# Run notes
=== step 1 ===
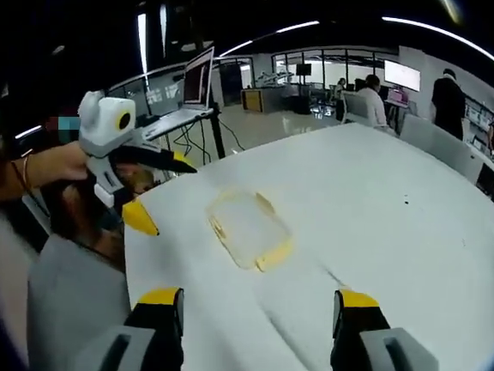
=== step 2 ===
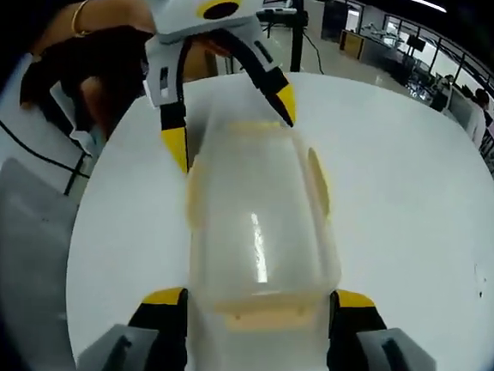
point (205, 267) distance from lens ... 0.128 m
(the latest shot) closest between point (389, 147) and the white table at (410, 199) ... the white table at (410, 199)
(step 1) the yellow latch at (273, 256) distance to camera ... 0.262 m
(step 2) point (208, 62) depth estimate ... 1.418 m
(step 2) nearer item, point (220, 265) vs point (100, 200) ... point (220, 265)
